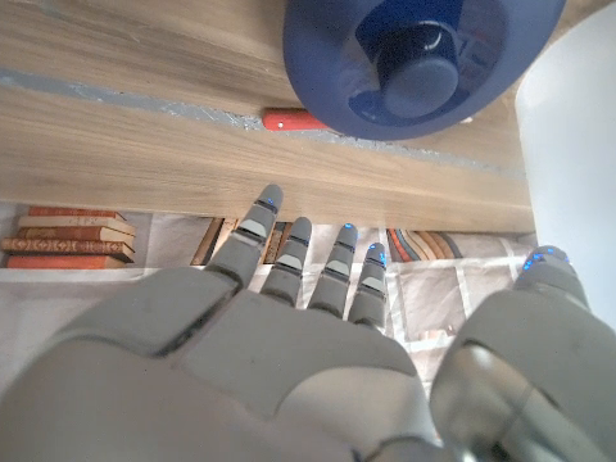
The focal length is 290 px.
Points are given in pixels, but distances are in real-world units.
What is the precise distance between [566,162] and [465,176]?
21.9 centimetres

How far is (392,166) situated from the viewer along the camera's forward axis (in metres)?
0.375

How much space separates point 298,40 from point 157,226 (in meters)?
0.421

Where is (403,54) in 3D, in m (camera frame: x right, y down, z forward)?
(0.052, -0.087, 0.150)

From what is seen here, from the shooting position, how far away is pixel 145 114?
11.32 inches

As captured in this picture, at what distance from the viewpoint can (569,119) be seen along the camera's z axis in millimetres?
190

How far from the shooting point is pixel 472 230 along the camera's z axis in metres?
0.653

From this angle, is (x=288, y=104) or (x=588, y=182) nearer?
(x=588, y=182)

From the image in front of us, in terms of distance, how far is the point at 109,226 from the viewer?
483 mm

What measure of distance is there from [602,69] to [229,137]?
31.3 cm

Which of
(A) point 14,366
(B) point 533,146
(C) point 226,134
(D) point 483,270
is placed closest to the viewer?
(B) point 533,146

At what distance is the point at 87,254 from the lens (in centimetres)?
46.7

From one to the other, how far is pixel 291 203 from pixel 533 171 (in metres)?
0.331

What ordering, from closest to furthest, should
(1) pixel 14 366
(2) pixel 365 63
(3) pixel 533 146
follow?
(2) pixel 365 63, (3) pixel 533 146, (1) pixel 14 366

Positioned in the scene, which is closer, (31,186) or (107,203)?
(31,186)

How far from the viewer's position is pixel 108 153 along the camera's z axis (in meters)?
0.342

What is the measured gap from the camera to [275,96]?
10.44 inches

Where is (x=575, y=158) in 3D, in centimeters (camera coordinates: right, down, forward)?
(19.4, -4.9, 18.5)

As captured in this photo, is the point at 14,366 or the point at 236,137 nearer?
the point at 236,137

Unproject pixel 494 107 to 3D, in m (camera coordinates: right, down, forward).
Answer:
(0.189, -0.115, 0.270)

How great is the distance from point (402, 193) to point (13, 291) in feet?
1.816

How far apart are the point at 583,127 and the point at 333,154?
0.234 meters

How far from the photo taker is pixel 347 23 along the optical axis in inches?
5.78
